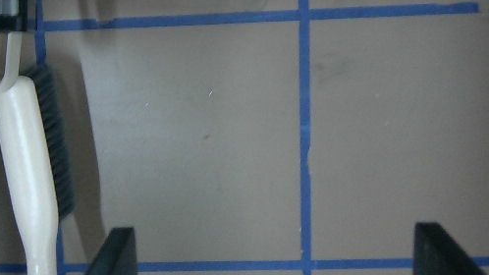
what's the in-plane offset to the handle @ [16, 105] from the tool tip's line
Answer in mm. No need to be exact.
Move 198mm left and 8mm up.
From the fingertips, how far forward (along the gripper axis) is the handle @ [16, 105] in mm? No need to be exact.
About 215mm along the axis.
